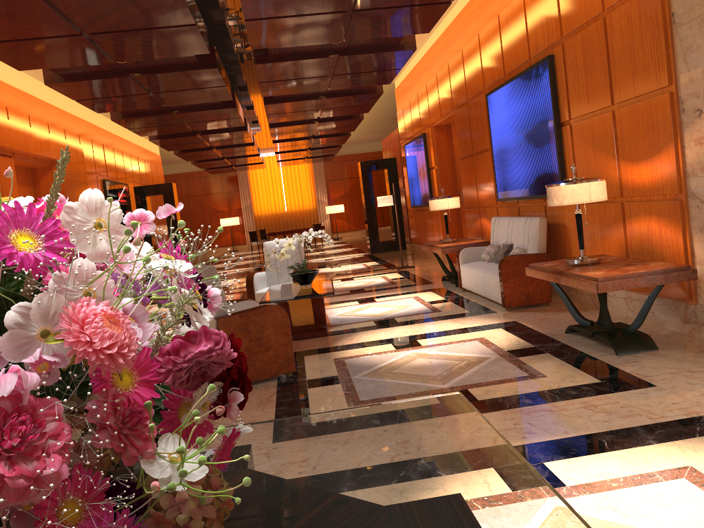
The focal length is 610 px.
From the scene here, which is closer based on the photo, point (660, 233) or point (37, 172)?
point (660, 233)

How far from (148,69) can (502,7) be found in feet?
14.8

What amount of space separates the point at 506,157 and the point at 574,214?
1760 millimetres

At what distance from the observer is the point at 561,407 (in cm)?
348

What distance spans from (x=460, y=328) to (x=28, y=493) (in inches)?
217

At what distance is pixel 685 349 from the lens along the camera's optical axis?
4.31m

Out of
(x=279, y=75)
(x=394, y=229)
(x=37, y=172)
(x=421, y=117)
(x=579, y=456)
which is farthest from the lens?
(x=394, y=229)

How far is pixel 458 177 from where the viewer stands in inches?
453

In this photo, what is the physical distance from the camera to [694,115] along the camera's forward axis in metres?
4.29

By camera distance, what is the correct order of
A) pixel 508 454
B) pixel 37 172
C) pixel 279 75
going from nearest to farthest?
pixel 508 454 → pixel 279 75 → pixel 37 172

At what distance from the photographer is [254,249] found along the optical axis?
26546mm

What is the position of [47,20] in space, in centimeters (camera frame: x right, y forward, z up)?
(-275, 550, 198)

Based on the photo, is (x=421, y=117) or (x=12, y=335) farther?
(x=421, y=117)

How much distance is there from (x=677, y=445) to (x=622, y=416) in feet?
1.36

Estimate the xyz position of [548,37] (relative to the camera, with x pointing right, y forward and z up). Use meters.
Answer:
(2.02, 6.28, 2.08)

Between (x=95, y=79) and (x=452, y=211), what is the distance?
6650 millimetres

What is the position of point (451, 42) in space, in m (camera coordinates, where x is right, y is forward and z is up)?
(1.58, 9.70, 3.14)

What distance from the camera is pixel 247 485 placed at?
595mm

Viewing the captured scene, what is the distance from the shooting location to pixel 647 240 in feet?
16.3

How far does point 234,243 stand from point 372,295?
19572 mm

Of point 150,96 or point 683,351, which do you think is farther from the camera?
point 150,96

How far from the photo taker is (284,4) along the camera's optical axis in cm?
583

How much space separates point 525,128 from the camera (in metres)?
7.02
